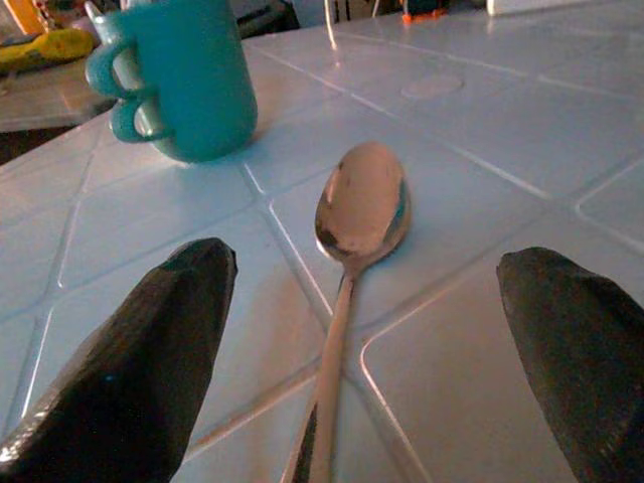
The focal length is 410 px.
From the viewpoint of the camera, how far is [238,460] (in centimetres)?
9.7

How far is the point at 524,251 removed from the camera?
95 millimetres

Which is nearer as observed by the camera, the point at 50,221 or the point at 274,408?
the point at 274,408

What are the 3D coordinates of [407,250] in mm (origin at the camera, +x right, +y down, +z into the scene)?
(32, 5, 149)

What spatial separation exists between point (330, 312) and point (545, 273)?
2.66 inches

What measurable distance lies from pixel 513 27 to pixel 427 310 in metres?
0.37

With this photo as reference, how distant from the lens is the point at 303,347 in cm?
12.2

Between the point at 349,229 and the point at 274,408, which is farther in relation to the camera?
the point at 349,229

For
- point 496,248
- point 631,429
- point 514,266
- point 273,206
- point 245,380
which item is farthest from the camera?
point 273,206

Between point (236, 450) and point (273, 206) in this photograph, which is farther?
point (273, 206)

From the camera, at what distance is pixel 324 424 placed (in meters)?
0.10

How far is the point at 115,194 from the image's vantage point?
247mm

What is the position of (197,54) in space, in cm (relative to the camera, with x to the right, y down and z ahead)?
(-6.6, -9.8, 21.8)

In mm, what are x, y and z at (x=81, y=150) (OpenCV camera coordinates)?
(-206, -73, 347)

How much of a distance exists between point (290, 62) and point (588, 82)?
31.3 centimetres

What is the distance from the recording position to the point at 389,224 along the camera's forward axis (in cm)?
15.1

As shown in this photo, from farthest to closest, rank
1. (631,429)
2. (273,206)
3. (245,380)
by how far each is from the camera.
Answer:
(273,206)
(245,380)
(631,429)

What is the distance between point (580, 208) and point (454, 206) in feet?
0.15

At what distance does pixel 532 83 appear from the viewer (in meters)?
0.26

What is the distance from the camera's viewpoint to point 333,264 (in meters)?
0.15

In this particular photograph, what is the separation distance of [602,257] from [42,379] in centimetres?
18.5

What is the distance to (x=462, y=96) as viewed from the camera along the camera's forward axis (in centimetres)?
26.5

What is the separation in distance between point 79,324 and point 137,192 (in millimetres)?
111
